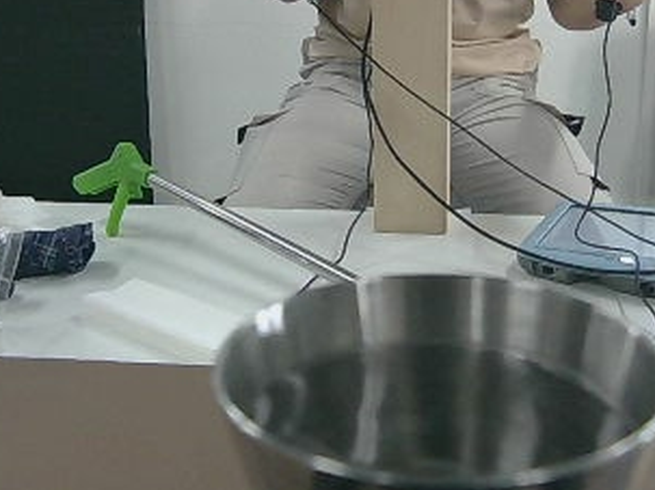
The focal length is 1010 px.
Point column 57, row 55 lies at roughly 8.1 feet from the camera.
Of point column 258, row 281 and point column 204, row 132, the lower depth value goes to point column 258, row 281.
Measured from the camera, point column 50, row 50 is 8.1 feet away.
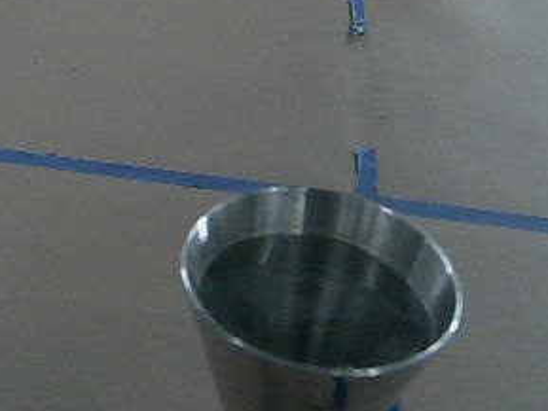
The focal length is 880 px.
Point column 256, row 372 lies at roughly 0.5 feet from the camera.
Of the wine at column 323, row 300 and point column 112, row 271, the lower depth value goes to the wine at column 323, row 300.
Measured from the camera, point column 399, row 91 is 1.5 feet away.
